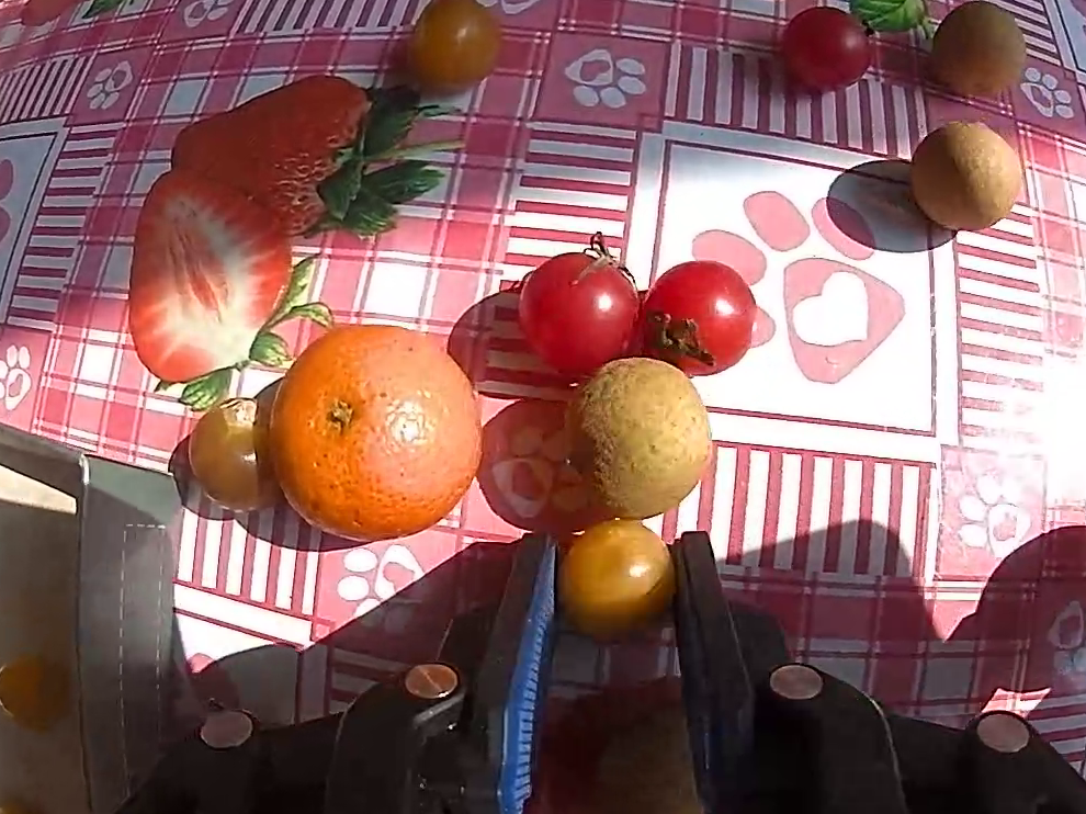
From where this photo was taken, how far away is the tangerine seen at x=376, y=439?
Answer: About 0.103 m.
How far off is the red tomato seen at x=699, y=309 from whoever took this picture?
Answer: About 0.123 m.
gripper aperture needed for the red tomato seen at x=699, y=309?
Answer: About 0.021 m.
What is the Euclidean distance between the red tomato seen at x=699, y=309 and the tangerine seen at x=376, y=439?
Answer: About 0.061 m.
